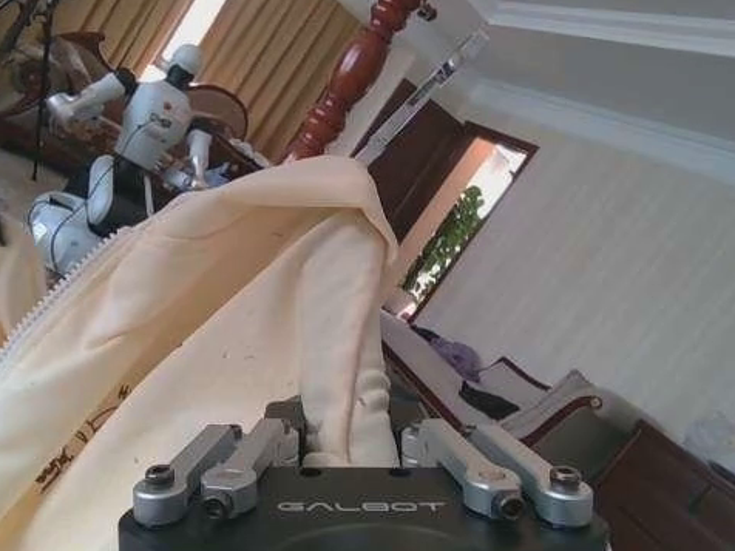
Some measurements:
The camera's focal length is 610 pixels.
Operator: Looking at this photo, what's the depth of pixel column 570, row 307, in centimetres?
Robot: Approximately 416.8cm.
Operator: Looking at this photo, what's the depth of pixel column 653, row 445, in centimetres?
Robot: Approximately 298.2cm.
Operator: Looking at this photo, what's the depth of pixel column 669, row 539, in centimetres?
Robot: Approximately 277.8cm.
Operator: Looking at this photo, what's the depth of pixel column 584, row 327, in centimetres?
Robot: Approximately 403.8cm.
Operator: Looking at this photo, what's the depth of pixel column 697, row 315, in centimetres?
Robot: Approximately 359.3cm.
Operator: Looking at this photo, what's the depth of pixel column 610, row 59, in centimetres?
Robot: Approximately 369.5cm.
